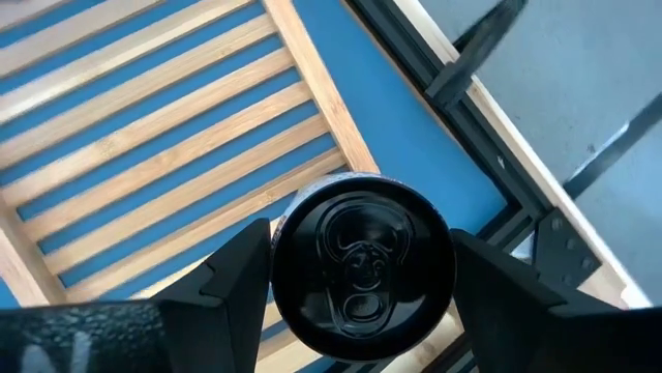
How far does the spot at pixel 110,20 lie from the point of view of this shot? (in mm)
227 mm.
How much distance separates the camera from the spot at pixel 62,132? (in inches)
8.8 in.
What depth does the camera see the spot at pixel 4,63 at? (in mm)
223 mm.
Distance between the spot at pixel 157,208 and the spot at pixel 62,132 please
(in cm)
8.0 cm.
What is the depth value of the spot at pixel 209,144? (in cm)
23.7 cm.
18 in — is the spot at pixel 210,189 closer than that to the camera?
Yes.
